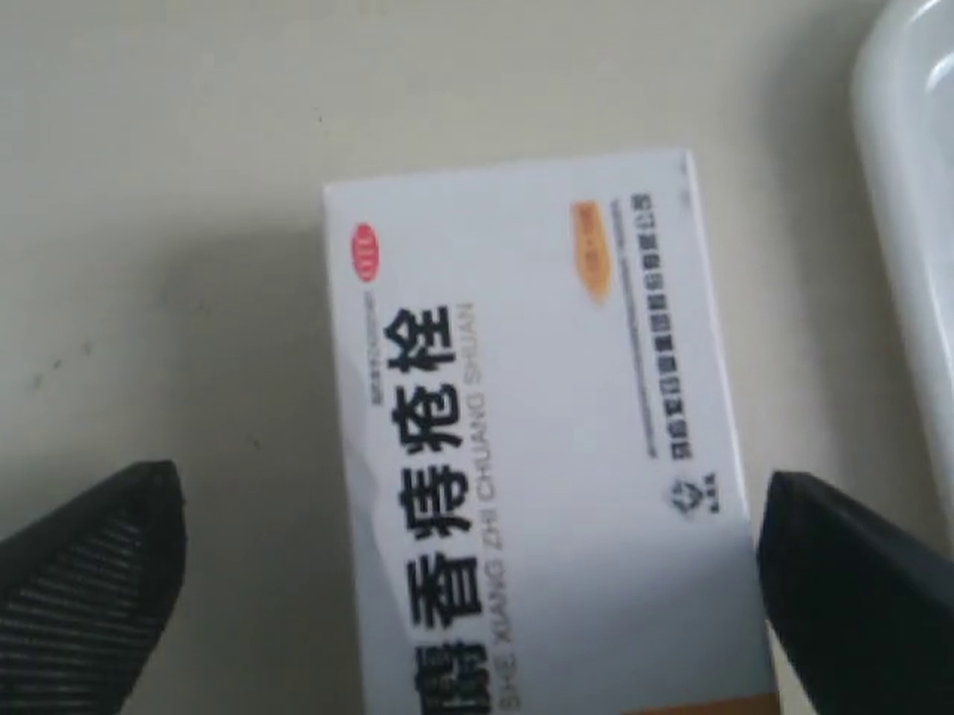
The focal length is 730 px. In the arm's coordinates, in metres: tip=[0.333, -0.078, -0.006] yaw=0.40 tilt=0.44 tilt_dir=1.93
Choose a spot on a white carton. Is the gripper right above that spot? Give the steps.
White carton: at (538, 447)
Going straight down, the gripper lands at: (484, 519)
Gap right in the picture ≈ 0.006 m
Gap up in the picture ≈ 0.014 m
Picture right, in the arm's axes = (cos(yaw), sin(yaw)) = (cos(0.40), sin(0.40)) = (0.921, 0.389)
Picture up, in the arm's axes = (-sin(yaw), cos(yaw)) = (-0.389, 0.921)
Move = gap right × picture right + gap up × picture up = 0.006 × (0.921, 0.389) + 0.014 × (-0.389, 0.921) = (0.000, 0.015) m
Goal = tip + move = (0.333, -0.078) + (0.000, 0.015) = (0.333, -0.063) m
Length of the move = √(0.000² + 0.015²) = 0.015 m
Lined up (within 0.02 m)? 0.015 < 0.02, so yes
